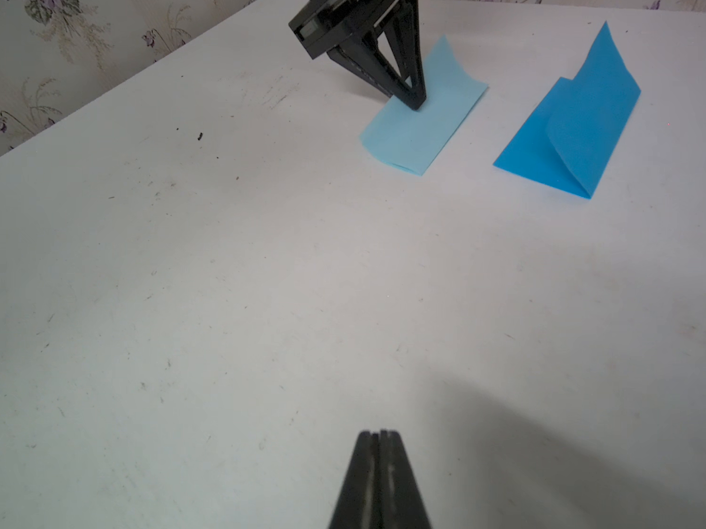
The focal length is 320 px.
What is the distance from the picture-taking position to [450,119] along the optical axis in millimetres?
265

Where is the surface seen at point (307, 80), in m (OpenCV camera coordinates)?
(-0.050, -0.195, 0.366)

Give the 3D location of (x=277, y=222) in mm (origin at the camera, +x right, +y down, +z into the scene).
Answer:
(-56, -30, 244)

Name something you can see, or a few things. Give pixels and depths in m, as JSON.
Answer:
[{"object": "pale folded paper", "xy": [424, 125], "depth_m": 0.268}]

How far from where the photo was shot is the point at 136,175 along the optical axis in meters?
0.33

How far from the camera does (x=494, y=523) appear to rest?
12.0 centimetres

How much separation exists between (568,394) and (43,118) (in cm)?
68.4

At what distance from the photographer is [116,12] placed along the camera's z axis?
49.6cm

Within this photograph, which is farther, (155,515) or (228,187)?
(228,187)

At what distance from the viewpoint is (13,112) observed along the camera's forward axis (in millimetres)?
460

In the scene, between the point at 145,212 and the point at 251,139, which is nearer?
the point at 145,212

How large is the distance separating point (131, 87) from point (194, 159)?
9.84 inches

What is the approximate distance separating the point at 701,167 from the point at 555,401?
179 mm

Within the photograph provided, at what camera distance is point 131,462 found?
0.551 feet

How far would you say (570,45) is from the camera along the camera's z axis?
29.2 centimetres

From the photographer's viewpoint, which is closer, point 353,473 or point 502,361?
point 353,473

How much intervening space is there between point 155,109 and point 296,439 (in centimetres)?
41.8

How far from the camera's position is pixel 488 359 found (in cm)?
15.4
